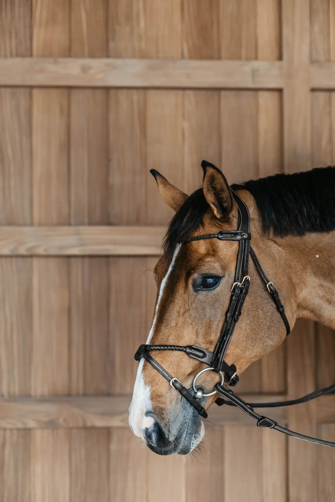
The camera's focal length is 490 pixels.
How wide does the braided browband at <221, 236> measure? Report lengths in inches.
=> My estimate is 0.9 in.
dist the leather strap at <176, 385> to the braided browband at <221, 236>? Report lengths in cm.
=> About 34.5 cm.
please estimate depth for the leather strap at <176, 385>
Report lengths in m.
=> The leather strap at <176, 385> sits about 1.070 m away.
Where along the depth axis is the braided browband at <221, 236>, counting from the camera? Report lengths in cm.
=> I'd say 110.5 cm.
